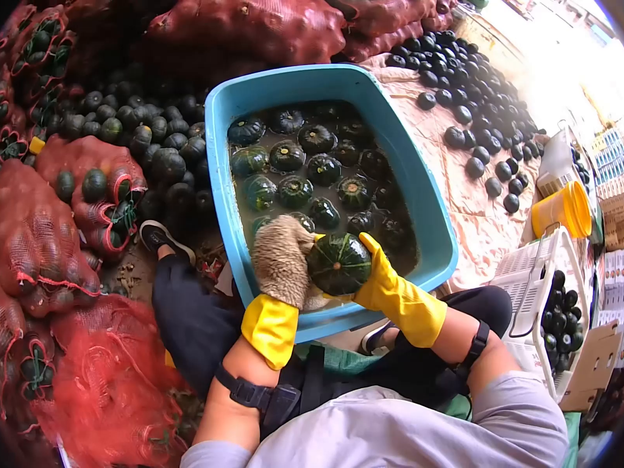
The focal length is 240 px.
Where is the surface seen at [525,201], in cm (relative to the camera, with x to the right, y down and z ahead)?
(113.8, -16.4, 88.4)

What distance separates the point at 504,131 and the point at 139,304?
1.81 meters

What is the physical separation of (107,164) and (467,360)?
100.9cm

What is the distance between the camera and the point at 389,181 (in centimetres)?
58.6

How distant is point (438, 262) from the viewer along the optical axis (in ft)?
1.60

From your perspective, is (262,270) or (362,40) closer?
(262,270)

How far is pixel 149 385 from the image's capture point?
456 millimetres

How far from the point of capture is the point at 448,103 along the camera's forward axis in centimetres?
90.8

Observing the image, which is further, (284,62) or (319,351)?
(284,62)

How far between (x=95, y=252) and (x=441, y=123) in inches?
56.64

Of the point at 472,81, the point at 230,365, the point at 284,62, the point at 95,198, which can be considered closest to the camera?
the point at 230,365

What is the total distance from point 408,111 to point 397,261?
2.345 feet

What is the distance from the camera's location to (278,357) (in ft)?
0.99

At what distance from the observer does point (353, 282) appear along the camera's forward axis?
0.34 meters

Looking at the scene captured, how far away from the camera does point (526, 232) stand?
2.903 feet

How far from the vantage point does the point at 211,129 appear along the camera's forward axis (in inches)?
17.30

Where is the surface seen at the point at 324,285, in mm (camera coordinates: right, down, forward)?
(19, 75, 349)

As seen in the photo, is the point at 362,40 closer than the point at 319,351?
No

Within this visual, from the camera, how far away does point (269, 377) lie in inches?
11.05

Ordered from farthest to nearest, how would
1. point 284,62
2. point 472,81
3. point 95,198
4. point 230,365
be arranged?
point 472,81
point 284,62
point 95,198
point 230,365

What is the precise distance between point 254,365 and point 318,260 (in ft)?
0.57

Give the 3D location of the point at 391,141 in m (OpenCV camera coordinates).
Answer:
(0.206, -0.237, 0.566)

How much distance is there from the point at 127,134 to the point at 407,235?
36.14 inches
